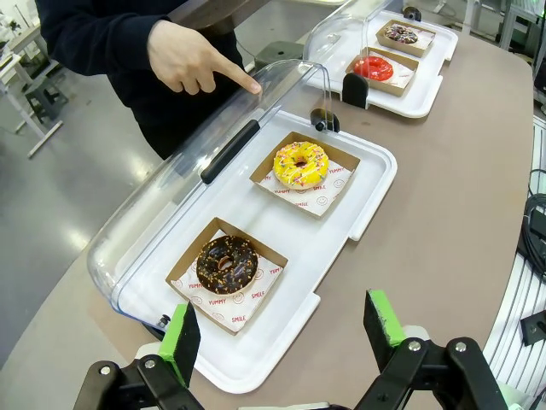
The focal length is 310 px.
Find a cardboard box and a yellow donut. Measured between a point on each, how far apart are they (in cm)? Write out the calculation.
Cardboard box: pixel (406, 61), depth ≈ 63.4 cm
Yellow donut: pixel (300, 164), depth ≈ 53.2 cm
Difference across the image ≈ 38.8 cm
Depth difference = 63.4 − 53.2 = 10.2 cm
Distance = √(difference across the image² + depth difference²) = √(38.8² + 10.2²) = 40.1 cm
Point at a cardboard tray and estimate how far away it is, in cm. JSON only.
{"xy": [344, 158], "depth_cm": 51.8}
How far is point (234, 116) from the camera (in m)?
0.384
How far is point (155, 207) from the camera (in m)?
0.332
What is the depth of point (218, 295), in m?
0.439
